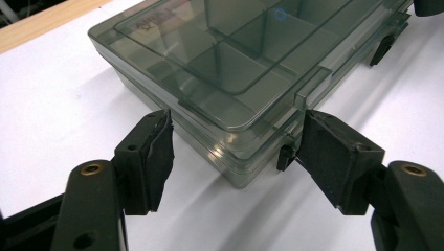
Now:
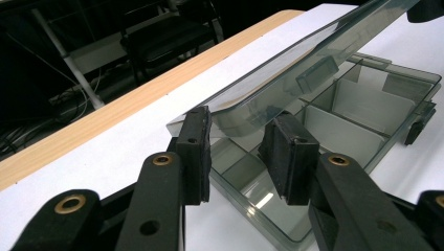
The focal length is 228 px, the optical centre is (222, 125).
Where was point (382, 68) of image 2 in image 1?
out of view
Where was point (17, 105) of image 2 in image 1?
out of view
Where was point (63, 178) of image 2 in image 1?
out of view
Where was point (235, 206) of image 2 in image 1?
[177, 131]
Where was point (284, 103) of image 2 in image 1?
moved
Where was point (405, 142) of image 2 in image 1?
[371, 63]
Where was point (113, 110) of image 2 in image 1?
[28, 28]
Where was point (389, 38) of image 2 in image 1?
out of view
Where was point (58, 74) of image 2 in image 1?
out of view
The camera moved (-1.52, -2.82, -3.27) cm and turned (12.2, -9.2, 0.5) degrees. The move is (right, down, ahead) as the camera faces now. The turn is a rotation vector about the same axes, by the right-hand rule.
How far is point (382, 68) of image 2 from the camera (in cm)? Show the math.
Same point in image 1: out of view, so can't triangulate
Depth ≈ 22.4 cm
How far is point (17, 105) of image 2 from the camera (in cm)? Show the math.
Same point in image 1: out of view, so can't triangulate
Depth ≈ 125.6 cm
